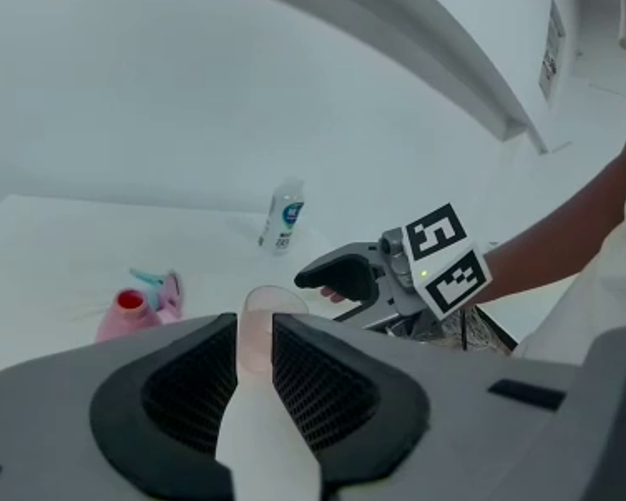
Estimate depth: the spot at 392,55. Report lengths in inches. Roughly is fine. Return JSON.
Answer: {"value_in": 25}
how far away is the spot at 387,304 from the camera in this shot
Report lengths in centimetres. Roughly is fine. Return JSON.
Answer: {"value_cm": 25}
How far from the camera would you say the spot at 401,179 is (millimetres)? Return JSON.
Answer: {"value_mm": 982}
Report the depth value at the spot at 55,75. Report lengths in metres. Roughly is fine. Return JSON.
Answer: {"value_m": 0.26}
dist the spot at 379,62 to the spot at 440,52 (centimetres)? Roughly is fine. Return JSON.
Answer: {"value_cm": 33}
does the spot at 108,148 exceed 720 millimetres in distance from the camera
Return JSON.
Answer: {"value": false}
